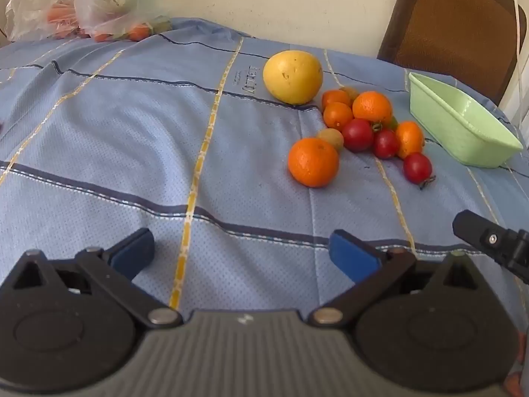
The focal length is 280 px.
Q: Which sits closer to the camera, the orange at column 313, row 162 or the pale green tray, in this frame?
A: the orange
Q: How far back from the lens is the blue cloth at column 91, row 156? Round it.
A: 7 inches
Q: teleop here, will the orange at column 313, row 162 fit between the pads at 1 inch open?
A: no
